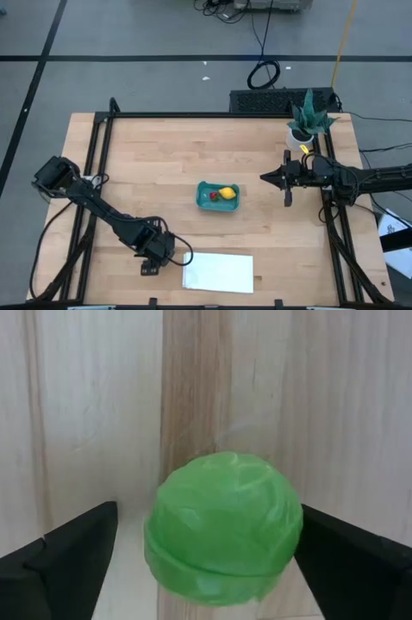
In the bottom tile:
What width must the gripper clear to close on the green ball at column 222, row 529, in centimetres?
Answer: 4.4
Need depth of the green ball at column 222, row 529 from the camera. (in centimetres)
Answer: 7.6
